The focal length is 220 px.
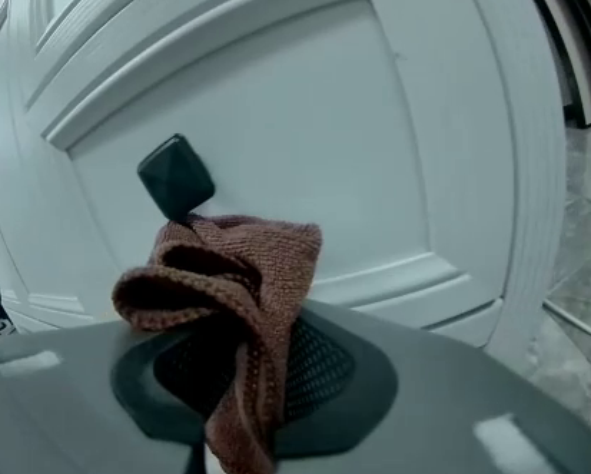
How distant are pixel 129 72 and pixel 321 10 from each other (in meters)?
0.094

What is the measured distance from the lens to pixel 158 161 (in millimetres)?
74

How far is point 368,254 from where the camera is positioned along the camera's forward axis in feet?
0.350

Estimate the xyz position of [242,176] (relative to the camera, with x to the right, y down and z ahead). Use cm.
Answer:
(-2.4, -2.7, 9.2)

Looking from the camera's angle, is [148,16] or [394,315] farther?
[394,315]

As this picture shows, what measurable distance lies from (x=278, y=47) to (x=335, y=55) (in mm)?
24

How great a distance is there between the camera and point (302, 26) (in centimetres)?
6.2

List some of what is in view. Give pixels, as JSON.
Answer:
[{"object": "cloth", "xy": [235, 305]}]

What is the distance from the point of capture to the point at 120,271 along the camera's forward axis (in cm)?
12.6

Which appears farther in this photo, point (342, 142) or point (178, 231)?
point (178, 231)

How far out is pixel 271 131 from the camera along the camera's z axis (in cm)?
8.3

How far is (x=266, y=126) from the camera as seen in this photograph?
82 millimetres

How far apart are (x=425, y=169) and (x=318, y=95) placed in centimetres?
5.6

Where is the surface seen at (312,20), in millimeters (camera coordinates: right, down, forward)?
(10, -85, 60)

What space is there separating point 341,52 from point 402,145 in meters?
0.046

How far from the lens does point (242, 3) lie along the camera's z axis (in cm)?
5.3

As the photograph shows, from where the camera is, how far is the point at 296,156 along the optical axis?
0.087 m
